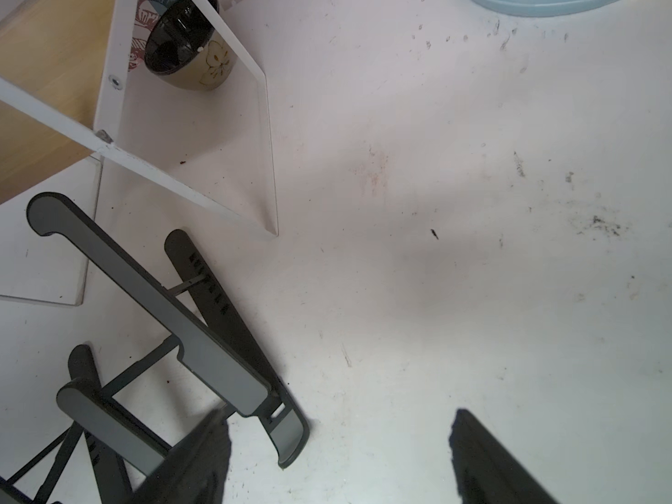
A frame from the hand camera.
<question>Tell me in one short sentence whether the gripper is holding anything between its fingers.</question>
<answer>No, the gripper's fingers are empty.</answer>
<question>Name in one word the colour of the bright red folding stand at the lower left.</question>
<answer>Black</answer>
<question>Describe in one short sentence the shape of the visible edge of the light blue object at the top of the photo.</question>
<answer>Its visible edge is curved, like part of a circle.</answer>
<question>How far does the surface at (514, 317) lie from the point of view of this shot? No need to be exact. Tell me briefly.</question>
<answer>Roughly 21 cm.</answer>
